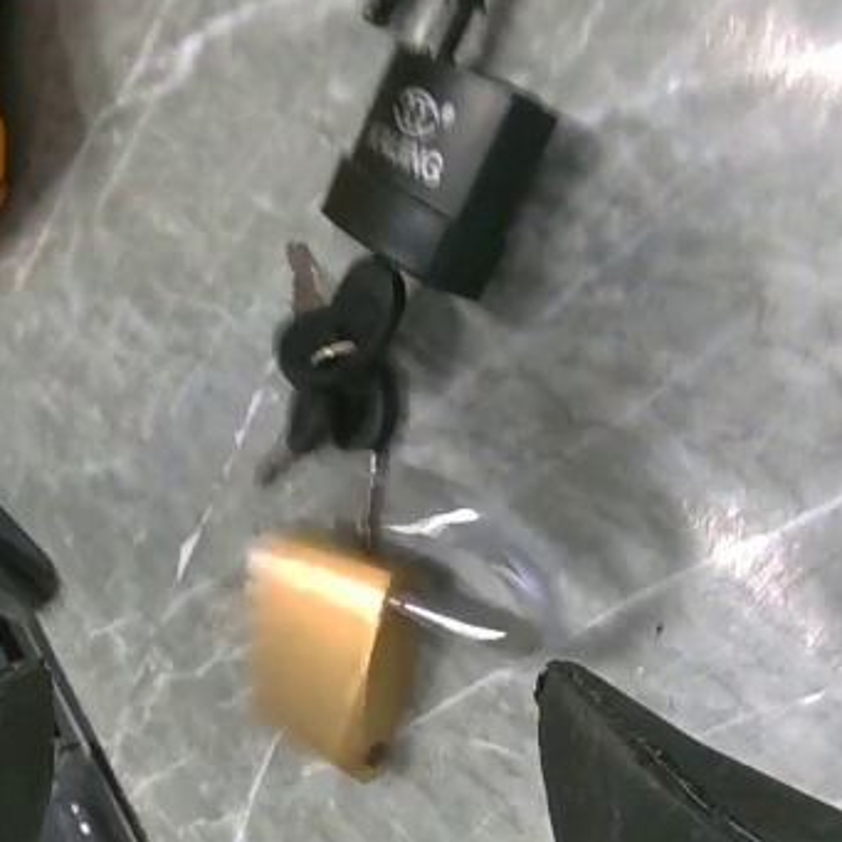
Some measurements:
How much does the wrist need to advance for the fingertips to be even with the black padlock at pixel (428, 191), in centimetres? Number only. 13.7
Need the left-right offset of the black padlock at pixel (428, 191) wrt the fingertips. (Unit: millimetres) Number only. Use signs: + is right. 28
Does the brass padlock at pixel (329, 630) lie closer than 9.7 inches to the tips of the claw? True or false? True
